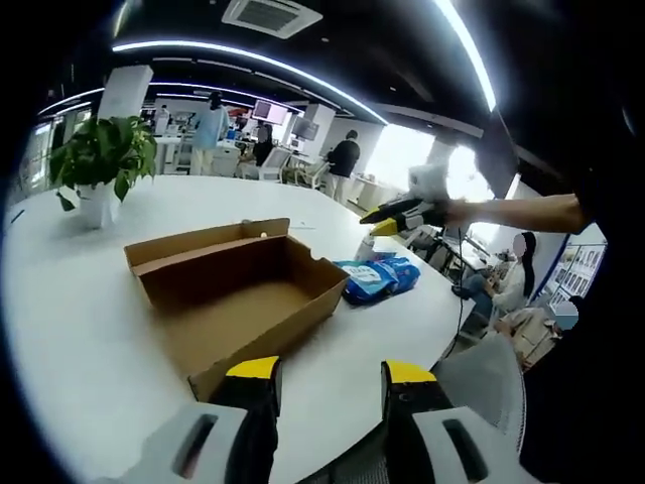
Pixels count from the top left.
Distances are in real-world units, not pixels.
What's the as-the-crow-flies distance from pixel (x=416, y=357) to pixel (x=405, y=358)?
29 mm
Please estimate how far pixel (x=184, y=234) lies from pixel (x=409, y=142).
5060 mm
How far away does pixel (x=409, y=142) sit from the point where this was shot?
4097 mm
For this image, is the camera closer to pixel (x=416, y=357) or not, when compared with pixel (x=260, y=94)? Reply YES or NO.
YES
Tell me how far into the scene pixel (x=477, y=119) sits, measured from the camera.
2366 mm
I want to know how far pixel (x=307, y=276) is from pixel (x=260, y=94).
6528 mm
